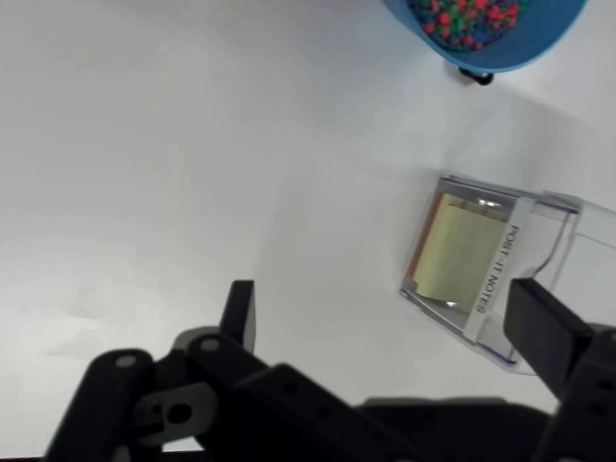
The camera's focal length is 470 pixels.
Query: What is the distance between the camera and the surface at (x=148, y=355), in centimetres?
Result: approximately 11.0 cm
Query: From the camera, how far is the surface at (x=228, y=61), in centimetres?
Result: approximately 31.0 cm
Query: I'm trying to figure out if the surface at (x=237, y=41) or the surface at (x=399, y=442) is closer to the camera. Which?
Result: the surface at (x=399, y=442)
